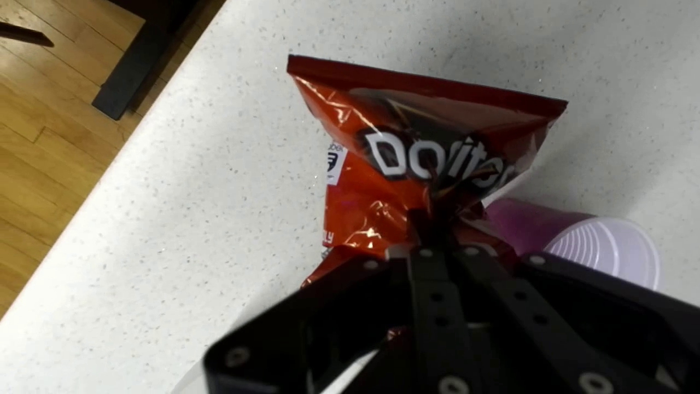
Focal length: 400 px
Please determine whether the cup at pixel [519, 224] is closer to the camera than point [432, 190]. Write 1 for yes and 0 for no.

0

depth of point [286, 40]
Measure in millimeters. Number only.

297

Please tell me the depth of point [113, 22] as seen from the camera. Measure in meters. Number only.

1.143

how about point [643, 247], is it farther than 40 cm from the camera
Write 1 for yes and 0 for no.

0

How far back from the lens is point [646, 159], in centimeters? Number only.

36.6

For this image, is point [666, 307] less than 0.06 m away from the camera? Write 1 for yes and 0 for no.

0

